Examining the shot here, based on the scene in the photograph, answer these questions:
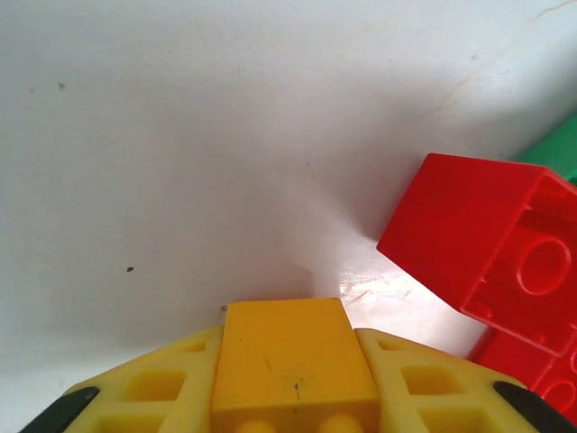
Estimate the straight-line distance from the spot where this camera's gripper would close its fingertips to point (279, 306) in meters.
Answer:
0.012

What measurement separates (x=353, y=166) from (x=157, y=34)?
0.199ft

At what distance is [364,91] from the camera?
0.097 metres

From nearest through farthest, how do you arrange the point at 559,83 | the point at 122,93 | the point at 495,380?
the point at 495,380
the point at 122,93
the point at 559,83

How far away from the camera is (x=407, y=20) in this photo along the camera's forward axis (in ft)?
0.312

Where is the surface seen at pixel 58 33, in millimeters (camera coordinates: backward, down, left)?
(-81, -42, 53)

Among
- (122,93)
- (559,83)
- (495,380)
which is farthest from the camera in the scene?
(559,83)

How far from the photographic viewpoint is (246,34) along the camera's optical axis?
0.088 m

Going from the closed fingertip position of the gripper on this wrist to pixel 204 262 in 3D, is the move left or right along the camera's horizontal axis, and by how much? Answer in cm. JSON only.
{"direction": "left", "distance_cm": 2.5}

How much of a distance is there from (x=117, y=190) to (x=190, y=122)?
2.6cm

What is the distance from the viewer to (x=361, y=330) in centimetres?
8.8

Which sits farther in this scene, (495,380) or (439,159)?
(439,159)

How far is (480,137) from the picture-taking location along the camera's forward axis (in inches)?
4.24

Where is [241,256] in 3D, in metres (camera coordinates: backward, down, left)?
(-0.102, 0.012, 0.014)

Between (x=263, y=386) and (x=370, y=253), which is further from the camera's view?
(x=370, y=253)

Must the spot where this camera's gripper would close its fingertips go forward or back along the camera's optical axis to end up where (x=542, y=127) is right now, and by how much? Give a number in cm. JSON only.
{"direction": "forward", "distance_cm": 1.8}

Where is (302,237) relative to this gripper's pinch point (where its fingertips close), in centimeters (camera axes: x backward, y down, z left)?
(-1.0, -2.9, -0.2)

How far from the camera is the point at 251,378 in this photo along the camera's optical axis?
0.232ft

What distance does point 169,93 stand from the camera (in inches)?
3.47

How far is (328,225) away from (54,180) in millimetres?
73

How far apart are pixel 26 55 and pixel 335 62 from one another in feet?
0.243

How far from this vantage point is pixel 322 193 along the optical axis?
102 mm

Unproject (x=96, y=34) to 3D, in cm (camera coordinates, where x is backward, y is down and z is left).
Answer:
(-8.2, -4.2, 4.5)

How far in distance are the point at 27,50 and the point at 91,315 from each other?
0.222 feet

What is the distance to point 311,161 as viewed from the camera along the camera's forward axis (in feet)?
0.325

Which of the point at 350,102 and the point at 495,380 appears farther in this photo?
the point at 350,102
